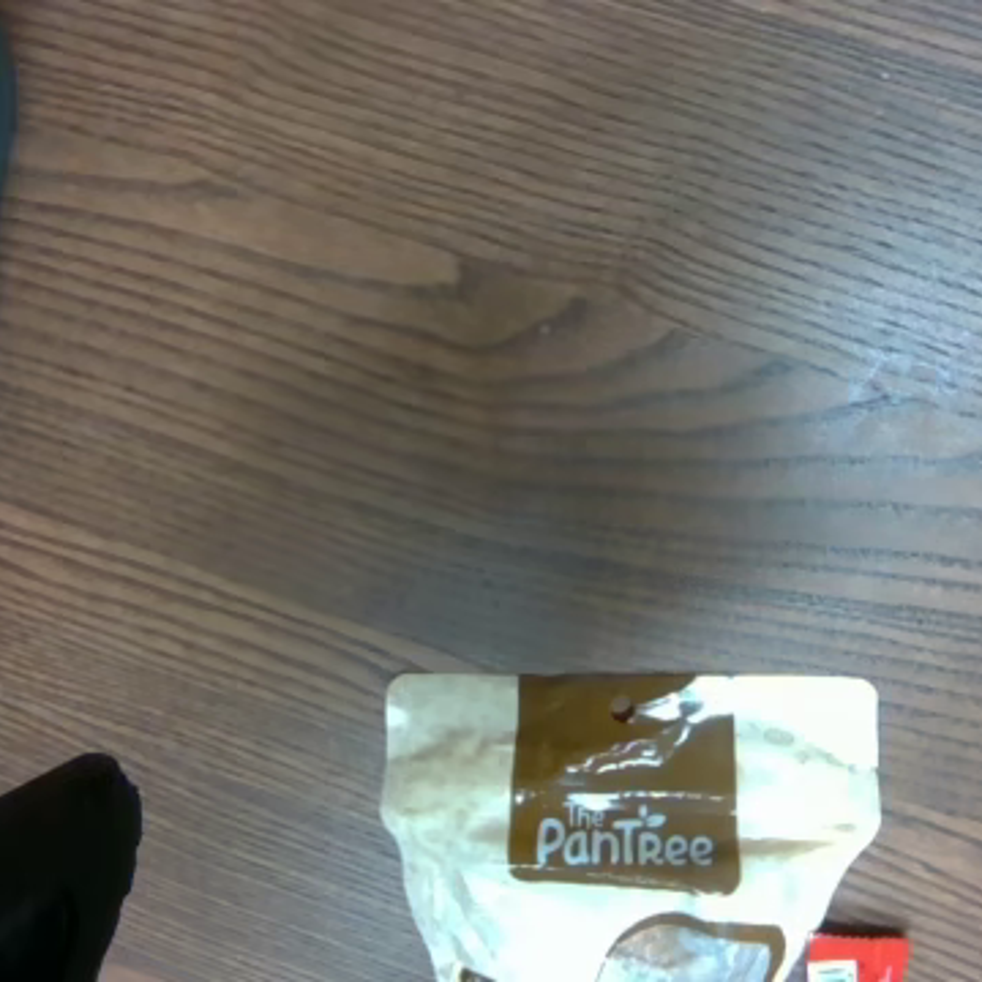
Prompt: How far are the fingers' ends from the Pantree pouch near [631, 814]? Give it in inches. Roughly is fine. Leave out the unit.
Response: 7

